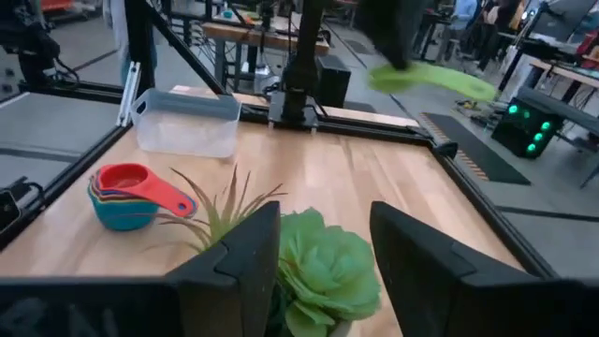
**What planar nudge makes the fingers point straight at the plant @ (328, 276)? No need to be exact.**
right by 0 inches / down by 3 inches

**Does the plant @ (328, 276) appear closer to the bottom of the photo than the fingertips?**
yes

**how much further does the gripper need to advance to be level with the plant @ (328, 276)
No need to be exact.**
3 inches

